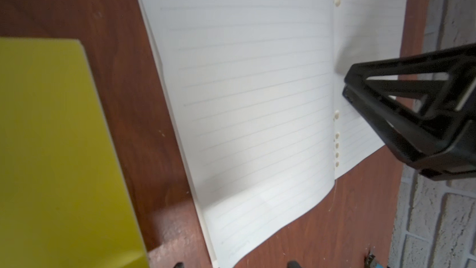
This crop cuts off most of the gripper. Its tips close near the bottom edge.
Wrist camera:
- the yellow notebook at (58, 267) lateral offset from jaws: Left by 7.5 centimeters.
